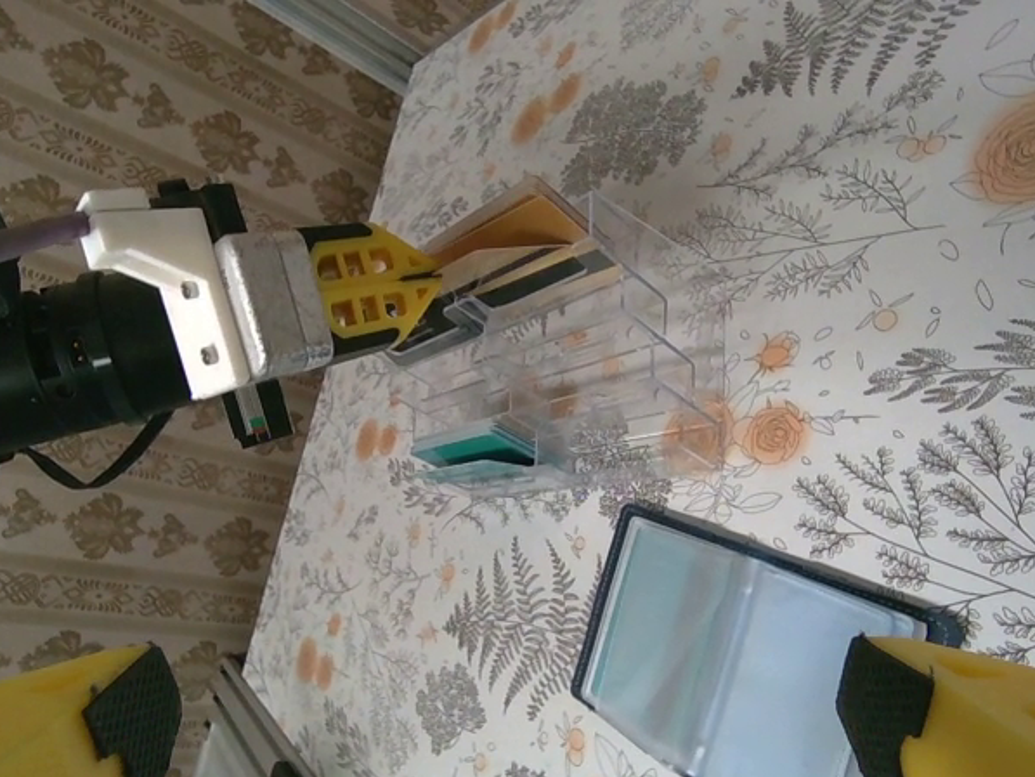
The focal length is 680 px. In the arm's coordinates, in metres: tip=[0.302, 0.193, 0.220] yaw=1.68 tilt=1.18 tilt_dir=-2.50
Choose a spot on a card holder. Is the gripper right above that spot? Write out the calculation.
Card holder: pixel (727, 701)
Spot straight below the gripper: (1016, 717)
Gap right in the image ~ -0.095 m
Gap up in the image ~ 0.011 m
Image right, in the arm's axes = (cos(yaw), sin(yaw)) = (cos(1.68), sin(1.68)) = (-0.109, 0.994)
Image up, in the arm's axes = (-sin(yaw), cos(yaw)) = (-0.994, -0.109)
Move = gap right * image right + gap up * image up = -0.095 * (-0.109, 0.994) + 0.011 * (-0.994, -0.109) = (-0.001, -0.096) m
Goal = tip + move = (0.302, 0.193) + (-0.001, -0.096) = (0.301, 0.097) m
Length of the move = sqrt((-0.001)**2 + (-0.096)**2) = 0.096 m
Lined up (within 0.02 m)? 0.096 >= 0.02, so no
